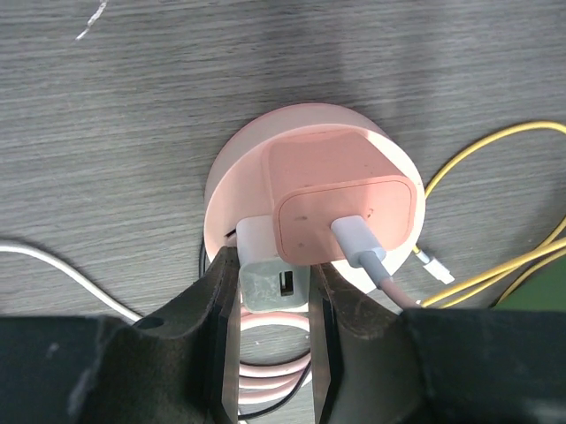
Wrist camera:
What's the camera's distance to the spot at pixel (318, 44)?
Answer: approximately 143 mm
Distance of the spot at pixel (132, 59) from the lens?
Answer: approximately 136 mm
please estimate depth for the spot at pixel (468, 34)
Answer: approximately 150 mm
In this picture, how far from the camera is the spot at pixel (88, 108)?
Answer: approximately 144 mm
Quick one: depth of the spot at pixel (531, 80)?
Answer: approximately 165 mm
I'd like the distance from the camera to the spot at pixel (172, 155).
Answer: approximately 160 mm
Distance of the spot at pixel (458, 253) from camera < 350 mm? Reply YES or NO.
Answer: YES
